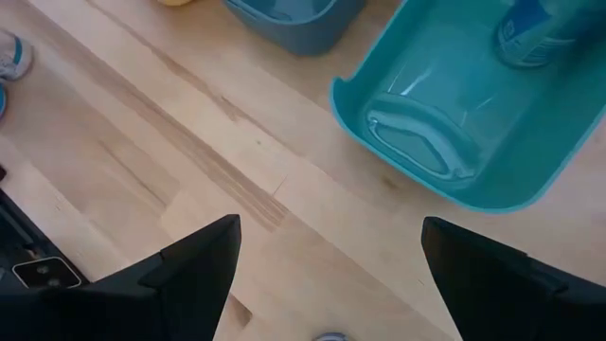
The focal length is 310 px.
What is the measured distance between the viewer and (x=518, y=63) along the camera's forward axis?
9.80 inches

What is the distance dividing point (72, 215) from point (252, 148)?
0.687 feet

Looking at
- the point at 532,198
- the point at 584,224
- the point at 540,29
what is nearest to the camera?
the point at 532,198

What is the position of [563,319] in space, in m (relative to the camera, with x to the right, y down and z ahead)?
(0.047, 0.027, 0.055)

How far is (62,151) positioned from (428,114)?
38.1cm

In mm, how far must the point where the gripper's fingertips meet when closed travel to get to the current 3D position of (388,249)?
171

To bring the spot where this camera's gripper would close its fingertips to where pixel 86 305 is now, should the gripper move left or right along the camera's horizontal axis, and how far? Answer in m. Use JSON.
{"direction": "left", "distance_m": 0.039}

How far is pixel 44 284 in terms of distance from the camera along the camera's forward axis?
0.897 ft

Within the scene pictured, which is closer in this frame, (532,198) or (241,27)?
(532,198)

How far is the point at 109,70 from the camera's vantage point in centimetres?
33.7

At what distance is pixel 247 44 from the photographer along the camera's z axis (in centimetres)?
30.9

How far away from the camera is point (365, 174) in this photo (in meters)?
0.273

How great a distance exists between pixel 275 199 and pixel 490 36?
9.32 inches

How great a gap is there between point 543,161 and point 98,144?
1.294ft

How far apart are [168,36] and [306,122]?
0.601ft

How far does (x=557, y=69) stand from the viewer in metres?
0.242

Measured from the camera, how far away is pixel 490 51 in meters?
0.262

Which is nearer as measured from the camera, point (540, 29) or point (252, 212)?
point (540, 29)

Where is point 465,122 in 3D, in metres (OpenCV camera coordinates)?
(0.137, -0.042, 0.259)

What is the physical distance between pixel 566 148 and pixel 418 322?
6.52 inches

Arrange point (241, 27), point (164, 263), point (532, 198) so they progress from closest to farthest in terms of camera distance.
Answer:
1. point (164, 263)
2. point (532, 198)
3. point (241, 27)

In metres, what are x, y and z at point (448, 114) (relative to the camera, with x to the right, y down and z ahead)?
(0.124, -0.050, 0.263)

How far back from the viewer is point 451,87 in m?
0.265

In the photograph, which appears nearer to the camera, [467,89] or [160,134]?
[467,89]

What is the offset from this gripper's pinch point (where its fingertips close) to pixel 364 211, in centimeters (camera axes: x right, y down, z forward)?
(4.2, 1.6, 16.0)

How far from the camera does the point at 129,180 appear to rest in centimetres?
31.5

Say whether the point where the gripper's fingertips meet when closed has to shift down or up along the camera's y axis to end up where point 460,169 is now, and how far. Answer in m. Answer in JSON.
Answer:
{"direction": "up", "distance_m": 0.021}
